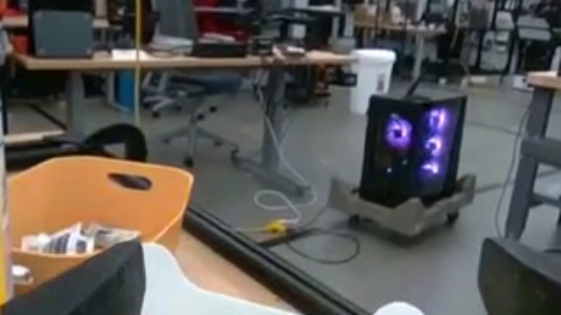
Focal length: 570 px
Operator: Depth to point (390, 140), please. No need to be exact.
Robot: approximately 316 centimeters
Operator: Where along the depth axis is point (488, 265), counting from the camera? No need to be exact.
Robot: approximately 11 centimeters
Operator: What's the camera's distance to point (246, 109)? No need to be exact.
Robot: approximately 519 centimeters
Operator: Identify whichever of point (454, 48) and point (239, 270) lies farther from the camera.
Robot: point (454, 48)
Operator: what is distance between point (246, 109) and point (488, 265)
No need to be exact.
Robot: approximately 512 centimeters
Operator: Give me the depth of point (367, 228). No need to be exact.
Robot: approximately 309 centimeters
